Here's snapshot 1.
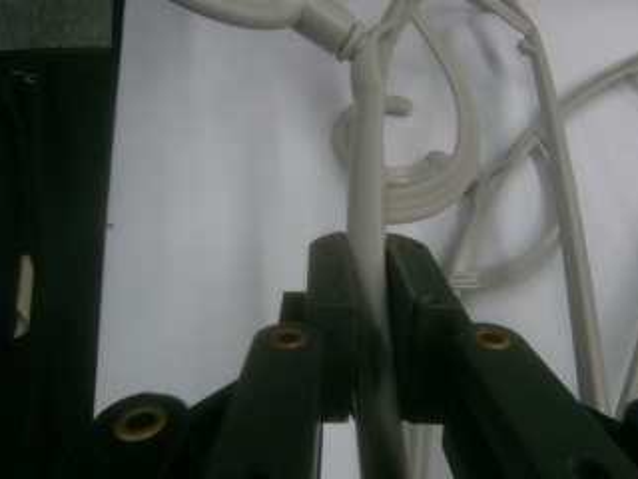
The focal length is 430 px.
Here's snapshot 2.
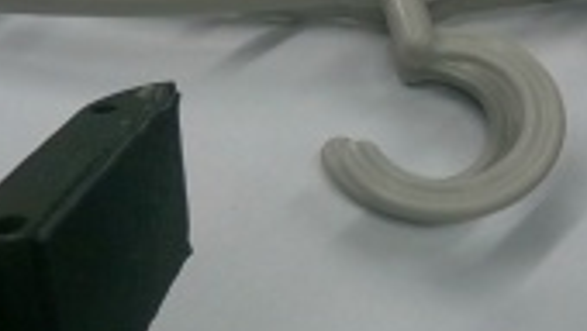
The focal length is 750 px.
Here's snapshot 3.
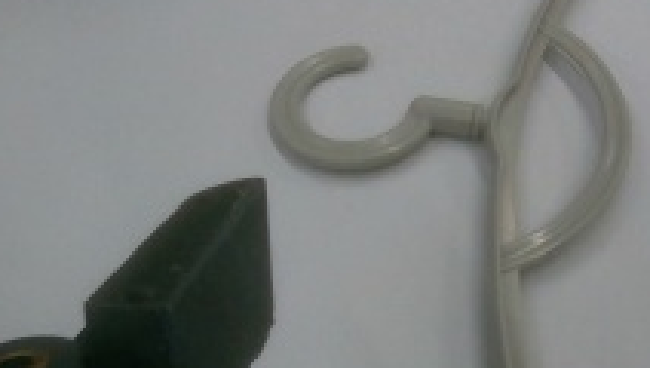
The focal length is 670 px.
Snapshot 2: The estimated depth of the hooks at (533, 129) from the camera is 0.22 m.
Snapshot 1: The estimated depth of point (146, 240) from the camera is 0.21 m.
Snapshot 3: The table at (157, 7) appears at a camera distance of 0.30 m.
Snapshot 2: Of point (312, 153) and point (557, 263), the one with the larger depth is point (312, 153).
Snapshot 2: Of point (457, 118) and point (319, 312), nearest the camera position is point (319, 312).
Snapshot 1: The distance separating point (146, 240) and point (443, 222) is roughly 0.15 m.
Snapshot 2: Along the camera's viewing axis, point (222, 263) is 0.21 m out.
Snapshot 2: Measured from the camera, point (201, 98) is 0.26 m away.
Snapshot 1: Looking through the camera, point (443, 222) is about 0.23 m away.
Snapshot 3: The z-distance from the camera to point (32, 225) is 0.24 m.
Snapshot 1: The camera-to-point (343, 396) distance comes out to 0.08 m.
